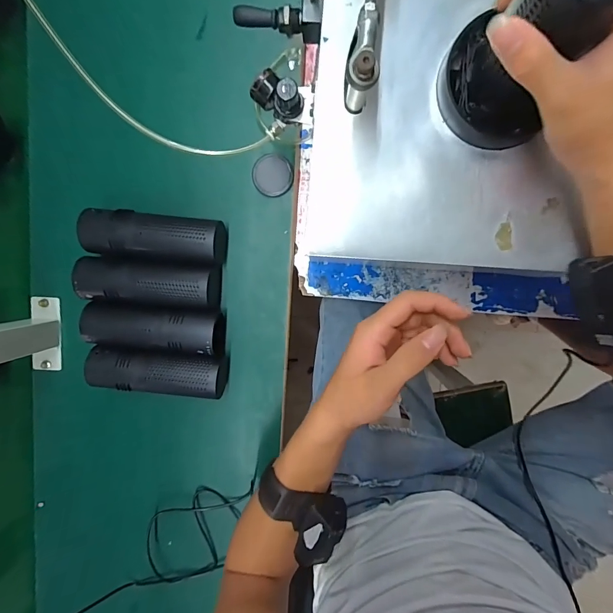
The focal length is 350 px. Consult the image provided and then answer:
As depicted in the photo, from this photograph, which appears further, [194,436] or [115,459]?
[115,459]

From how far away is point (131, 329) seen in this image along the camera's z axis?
42.0 cm

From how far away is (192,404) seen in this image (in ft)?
1.671

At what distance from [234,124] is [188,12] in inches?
5.33

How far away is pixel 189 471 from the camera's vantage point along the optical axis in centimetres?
50.6

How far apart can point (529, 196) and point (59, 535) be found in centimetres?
76.1

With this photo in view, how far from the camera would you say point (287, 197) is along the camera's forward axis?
0.451 meters

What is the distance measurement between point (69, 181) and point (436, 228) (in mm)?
454

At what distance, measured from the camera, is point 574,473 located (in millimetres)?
412

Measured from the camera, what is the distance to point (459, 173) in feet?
0.993

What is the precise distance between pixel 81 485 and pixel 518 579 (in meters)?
0.596

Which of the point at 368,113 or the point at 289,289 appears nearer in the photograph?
the point at 368,113

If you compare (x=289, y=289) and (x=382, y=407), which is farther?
(x=289, y=289)

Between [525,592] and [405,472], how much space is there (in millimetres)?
144

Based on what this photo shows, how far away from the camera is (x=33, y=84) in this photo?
1.488ft

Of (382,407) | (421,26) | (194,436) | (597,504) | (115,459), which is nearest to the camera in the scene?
(382,407)

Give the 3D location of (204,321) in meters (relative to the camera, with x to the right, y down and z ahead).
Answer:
(-0.122, 0.018, 0.419)

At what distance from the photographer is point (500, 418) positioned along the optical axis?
557 mm

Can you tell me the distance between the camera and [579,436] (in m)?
0.437

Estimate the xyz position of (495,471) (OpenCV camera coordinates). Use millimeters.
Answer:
(231, 202, 429)

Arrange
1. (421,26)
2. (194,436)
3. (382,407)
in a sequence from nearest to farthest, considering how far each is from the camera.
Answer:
1. (382,407)
2. (421,26)
3. (194,436)

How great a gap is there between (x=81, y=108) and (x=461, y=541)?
681 mm

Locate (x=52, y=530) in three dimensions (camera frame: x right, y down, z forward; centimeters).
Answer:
(-38.3, 33.9, 53.0)
